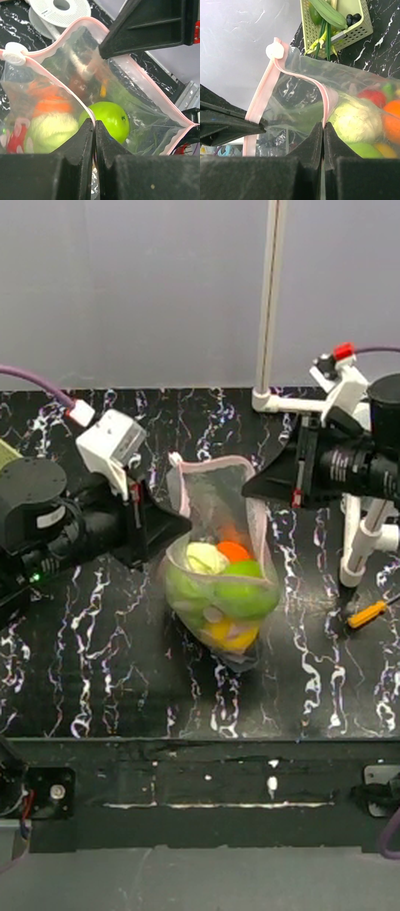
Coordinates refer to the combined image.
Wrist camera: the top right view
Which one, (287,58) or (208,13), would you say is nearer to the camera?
(287,58)

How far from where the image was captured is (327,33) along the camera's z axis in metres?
0.515

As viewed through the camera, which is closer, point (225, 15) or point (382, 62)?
point (382, 62)

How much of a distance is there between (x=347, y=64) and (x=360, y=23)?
138 millimetres

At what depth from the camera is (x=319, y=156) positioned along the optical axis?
80 millimetres

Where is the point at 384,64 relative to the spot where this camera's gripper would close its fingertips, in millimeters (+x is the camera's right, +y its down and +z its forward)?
(209, -116, 315)

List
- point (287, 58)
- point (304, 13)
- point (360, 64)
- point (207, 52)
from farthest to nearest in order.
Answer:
point (207, 52) → point (304, 13) → point (360, 64) → point (287, 58)

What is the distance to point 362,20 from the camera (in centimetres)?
44.1

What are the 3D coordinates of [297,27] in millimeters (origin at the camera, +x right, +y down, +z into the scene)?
(-7, -308, 781)

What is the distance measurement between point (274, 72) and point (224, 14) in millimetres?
596

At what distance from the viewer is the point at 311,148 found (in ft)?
0.292

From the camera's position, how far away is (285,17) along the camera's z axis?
2.498 feet

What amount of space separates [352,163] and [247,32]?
2.533 feet

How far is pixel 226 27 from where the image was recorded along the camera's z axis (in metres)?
0.683

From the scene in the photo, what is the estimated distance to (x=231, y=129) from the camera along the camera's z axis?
0.216m

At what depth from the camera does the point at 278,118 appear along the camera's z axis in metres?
0.198

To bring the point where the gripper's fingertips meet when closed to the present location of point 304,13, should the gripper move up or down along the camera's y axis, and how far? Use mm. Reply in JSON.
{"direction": "up", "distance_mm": 321}

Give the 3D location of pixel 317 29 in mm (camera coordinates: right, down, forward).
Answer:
(66, -255, 654)

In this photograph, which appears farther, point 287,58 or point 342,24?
point 342,24

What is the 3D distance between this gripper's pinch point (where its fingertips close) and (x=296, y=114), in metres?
0.053

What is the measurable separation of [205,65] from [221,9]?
208mm

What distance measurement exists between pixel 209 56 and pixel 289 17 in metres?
0.346

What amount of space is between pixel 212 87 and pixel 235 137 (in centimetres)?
63.2

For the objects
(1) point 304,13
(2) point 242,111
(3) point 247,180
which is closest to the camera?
(3) point 247,180

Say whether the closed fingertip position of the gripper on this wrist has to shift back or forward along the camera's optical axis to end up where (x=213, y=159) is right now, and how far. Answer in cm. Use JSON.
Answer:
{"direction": "back", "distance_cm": 11.3}

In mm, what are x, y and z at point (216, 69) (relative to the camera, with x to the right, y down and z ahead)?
(-319, -117, 751)

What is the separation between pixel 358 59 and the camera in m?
0.526
